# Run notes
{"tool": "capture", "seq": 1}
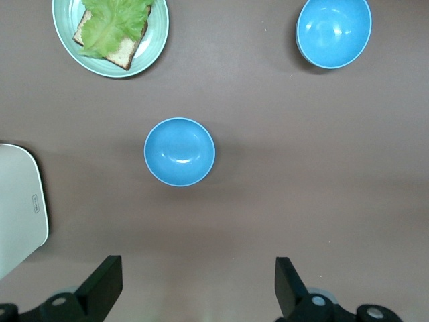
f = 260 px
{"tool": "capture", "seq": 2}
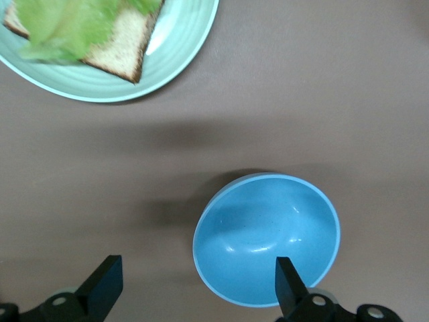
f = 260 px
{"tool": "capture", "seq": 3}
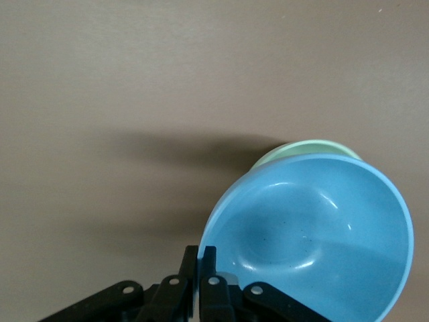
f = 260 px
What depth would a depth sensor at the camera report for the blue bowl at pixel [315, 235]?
194 mm

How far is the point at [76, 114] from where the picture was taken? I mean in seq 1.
515 mm

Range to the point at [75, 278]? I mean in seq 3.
295 mm

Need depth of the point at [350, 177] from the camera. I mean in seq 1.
581 mm

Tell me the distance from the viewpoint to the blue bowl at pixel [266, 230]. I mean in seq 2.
278 mm

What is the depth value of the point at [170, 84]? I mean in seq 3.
254 mm

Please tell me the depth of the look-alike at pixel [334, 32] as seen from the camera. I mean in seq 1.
497 mm

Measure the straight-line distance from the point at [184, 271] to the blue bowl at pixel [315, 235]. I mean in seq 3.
111 mm

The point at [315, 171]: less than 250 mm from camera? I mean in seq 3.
yes

